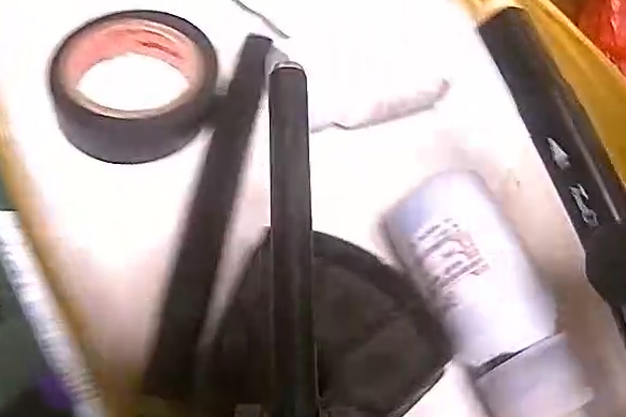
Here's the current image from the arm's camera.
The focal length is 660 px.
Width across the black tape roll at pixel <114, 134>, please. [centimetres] Around 6cm
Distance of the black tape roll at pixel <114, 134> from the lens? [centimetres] Around 21cm
